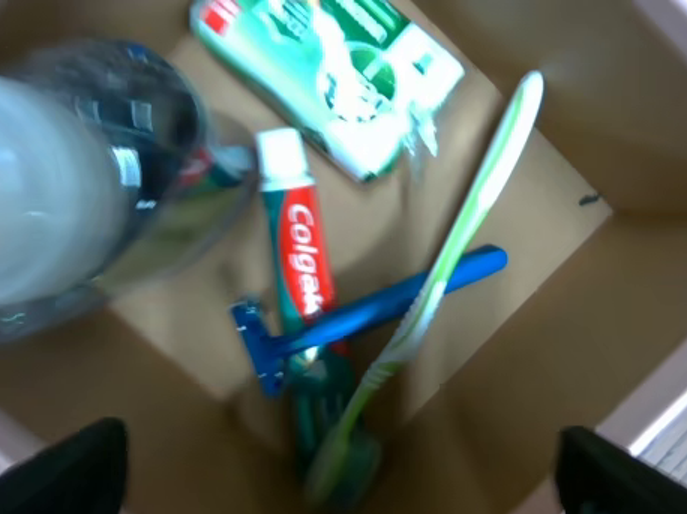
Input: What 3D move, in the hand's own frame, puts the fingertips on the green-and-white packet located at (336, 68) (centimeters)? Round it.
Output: 0 centimeters left, 6 centimeters up and 12 centimeters forward.
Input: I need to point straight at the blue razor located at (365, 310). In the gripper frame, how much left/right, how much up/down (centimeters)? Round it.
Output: The alignment correction needed for the blue razor located at (365, 310) in the tool frame is 1 centimeter right and 3 centimeters down.
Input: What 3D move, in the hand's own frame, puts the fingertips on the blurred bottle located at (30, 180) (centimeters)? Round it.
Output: 5 centimeters left, 5 centimeters up and 1 centimeter forward.
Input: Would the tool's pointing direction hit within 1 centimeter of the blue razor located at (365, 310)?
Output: No.
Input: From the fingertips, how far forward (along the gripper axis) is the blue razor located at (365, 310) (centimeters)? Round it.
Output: Approximately 9 centimeters.
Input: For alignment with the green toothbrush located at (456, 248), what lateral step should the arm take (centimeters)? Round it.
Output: 4 centimeters right.
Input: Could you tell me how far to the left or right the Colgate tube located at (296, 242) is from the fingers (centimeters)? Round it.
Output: 2 centimeters left.
